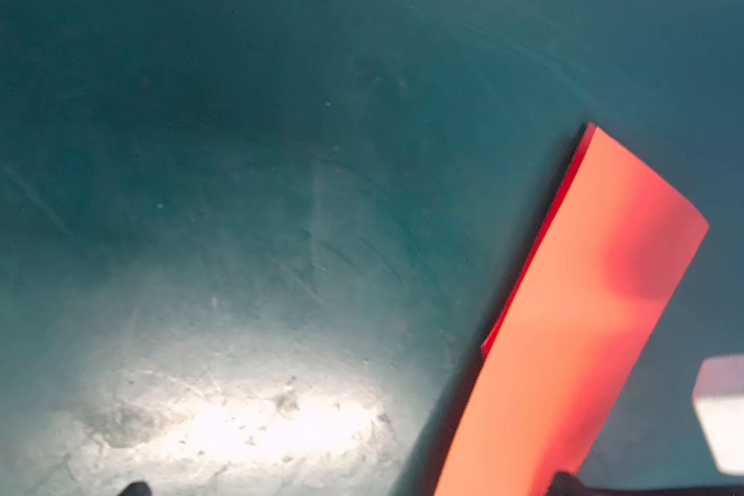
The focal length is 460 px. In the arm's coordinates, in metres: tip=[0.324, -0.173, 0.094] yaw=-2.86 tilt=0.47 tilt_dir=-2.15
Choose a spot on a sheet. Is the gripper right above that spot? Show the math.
Sheet: at (574, 351)
Spot straight below the gripper: (261, 324)
Gap right in the picture ~ 0.155 m
Gap up in the picture ~ -0.034 m
Picture right, in the arm's axes = (cos(yaw), sin(yaw)) = (cos(-2.86), sin(-2.86)) = (-0.961, -0.278)
Picture up, in the arm's axes = (-sin(yaw), cos(yaw)) = (0.278, -0.961)
Move = gap right * picture right + gap up * picture up = 0.155 * (-0.961, -0.278) + (-0.034) * (0.278, -0.961) = (-0.158, -0.010) m
New position = tip + move = (0.324, -0.173) + (-0.158, -0.010) = (0.166, -0.183) m
Length of the move = sqrt((-0.158)**2 + (-0.010)**2) = 0.158 m
Lined up (within 0.02 m)? 0.158 >= 0.02, so no
